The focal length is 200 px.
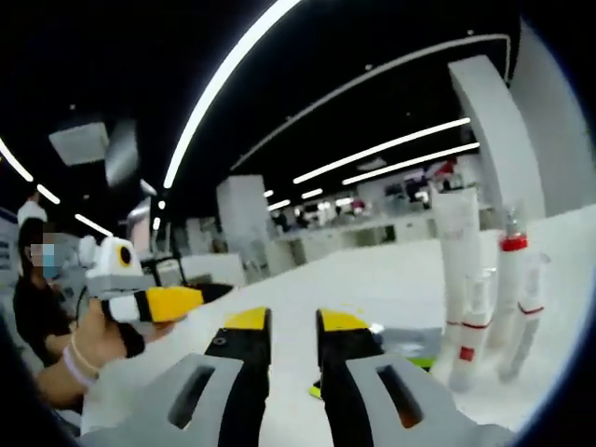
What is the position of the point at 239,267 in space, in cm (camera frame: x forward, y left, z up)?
(216.6, 64.5, -51.0)

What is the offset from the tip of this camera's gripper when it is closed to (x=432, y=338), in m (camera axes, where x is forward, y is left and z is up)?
(0.071, -0.187, -0.112)

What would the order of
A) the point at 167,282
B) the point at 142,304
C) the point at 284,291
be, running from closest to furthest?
the point at 142,304
the point at 284,291
the point at 167,282

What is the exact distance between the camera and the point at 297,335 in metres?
0.319

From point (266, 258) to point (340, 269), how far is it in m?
3.343

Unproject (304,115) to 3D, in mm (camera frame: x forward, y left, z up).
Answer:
(2775, -141, 1705)

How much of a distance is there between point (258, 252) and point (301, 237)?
49.81 inches

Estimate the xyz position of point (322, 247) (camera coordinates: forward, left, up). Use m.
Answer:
(3.003, -0.409, -0.368)

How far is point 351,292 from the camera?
0.481m

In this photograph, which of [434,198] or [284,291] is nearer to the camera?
[434,198]

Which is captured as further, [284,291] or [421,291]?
[284,291]

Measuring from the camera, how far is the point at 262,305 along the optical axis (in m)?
0.506

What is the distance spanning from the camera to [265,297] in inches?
22.63

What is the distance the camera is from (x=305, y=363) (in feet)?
0.761

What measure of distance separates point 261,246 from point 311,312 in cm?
389.0

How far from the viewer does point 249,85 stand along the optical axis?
7.051ft

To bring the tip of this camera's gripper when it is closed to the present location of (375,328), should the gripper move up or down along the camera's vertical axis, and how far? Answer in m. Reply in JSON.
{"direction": "down", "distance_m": 0.126}

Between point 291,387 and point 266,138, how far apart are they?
369.4 cm

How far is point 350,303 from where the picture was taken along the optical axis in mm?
421

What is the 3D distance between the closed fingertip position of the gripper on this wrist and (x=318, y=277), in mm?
614

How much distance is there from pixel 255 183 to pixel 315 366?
4.727m

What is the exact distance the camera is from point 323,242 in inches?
117.54

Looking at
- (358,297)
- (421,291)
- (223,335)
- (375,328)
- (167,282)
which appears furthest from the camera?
(167,282)

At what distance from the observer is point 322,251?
2.992 metres

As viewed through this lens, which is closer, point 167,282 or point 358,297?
point 358,297

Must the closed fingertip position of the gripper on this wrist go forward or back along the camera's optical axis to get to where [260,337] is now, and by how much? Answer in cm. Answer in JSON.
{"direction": "back", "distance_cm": 4.7}
